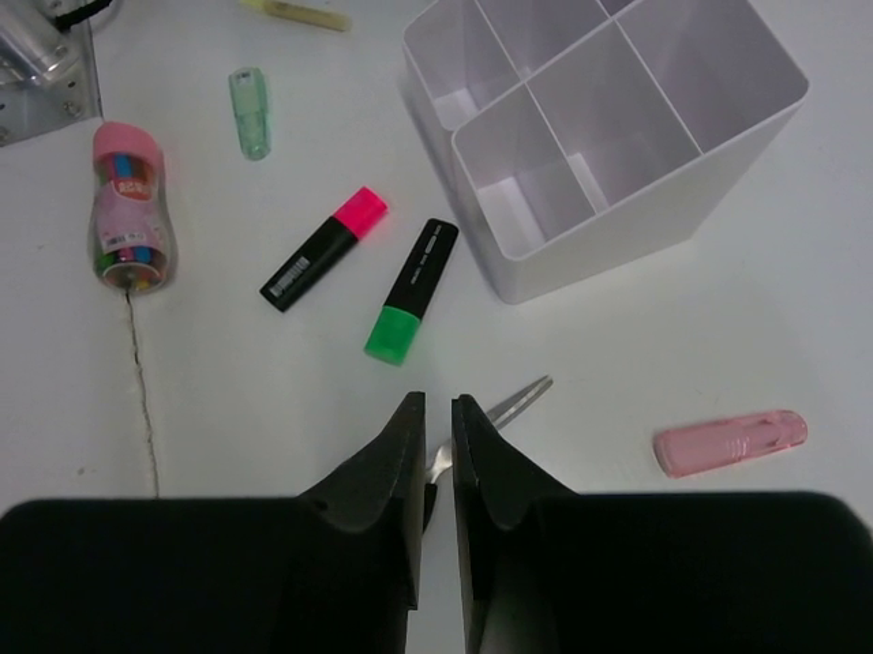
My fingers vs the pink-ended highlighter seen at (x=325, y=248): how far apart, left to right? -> Should be 78mm left.
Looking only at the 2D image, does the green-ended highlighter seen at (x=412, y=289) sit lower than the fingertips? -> No.
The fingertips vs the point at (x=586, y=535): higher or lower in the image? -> In the image, the fingertips appear higher than the point at (x=586, y=535).
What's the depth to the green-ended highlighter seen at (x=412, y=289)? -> Estimated at 349mm.
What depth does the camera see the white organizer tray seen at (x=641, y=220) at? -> 295mm, roughly.
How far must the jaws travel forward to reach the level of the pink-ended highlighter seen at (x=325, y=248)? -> About 202mm.
